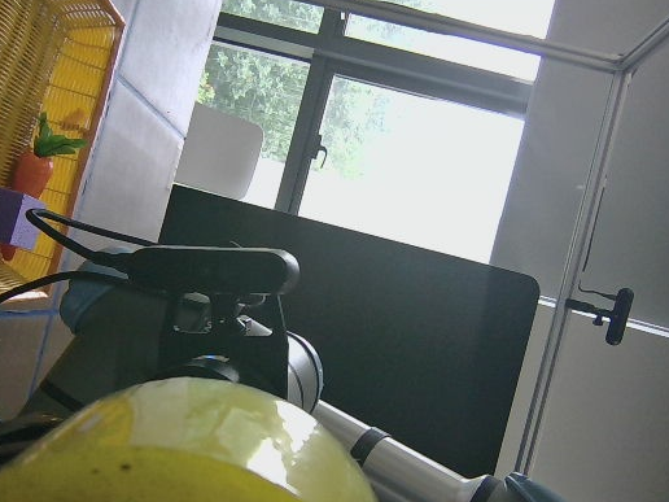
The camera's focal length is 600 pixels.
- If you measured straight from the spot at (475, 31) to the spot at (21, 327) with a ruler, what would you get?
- 122.8 centimeters.
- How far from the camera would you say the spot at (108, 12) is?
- 80.6 centimeters.
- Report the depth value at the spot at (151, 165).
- 125.8 centimeters.
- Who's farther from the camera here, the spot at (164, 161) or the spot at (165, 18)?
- The spot at (164, 161).
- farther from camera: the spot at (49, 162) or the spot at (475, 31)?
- The spot at (475, 31).
